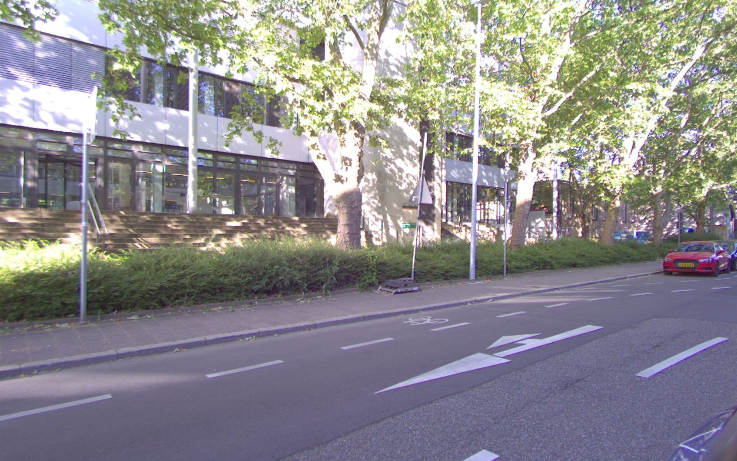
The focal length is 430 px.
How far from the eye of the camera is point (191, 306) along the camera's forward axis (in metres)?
8.01

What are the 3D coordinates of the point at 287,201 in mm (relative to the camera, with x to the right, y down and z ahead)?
(-4825, -1649, 25394)

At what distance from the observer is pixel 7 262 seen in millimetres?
6980

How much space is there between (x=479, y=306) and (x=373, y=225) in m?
12.9

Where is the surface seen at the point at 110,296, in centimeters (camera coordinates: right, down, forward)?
(-444, 110, 720)

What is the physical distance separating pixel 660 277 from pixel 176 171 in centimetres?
2986

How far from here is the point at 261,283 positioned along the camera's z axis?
8.98 m

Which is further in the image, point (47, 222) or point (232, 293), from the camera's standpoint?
point (47, 222)

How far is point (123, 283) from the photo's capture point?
7.37m

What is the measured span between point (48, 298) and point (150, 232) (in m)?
7.87

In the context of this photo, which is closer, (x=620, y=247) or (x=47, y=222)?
(x=47, y=222)

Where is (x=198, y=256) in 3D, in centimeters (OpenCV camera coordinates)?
(-387, 56, 966)

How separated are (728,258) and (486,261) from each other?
12.0 metres

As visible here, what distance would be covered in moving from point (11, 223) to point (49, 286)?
24.9 feet

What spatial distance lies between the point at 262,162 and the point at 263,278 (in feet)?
65.9

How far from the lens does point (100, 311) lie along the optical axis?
7070mm

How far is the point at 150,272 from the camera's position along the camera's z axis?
8.02m

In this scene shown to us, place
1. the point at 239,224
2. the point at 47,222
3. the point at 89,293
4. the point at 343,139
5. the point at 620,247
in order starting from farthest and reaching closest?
the point at 620,247 > the point at 239,224 > the point at 47,222 > the point at 343,139 > the point at 89,293

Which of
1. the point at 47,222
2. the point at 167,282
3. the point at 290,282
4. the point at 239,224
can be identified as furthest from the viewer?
the point at 239,224

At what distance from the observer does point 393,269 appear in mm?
11732

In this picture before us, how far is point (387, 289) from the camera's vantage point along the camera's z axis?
11.0 metres

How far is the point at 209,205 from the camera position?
24.9 meters

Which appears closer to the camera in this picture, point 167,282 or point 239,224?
point 167,282
